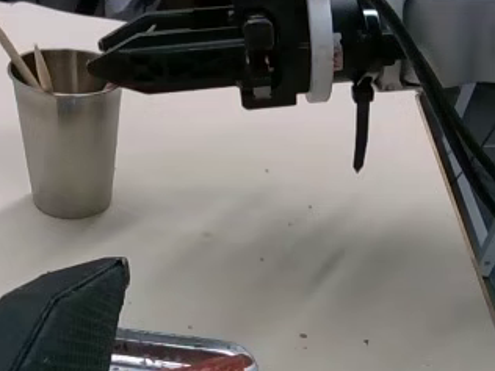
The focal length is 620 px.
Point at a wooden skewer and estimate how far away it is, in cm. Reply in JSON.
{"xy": [24, 74], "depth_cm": 34.8}
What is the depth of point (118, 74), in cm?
31.1
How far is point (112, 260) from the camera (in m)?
0.10
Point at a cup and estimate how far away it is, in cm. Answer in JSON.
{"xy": [69, 124], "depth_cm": 34.6}
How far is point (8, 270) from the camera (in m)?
0.34
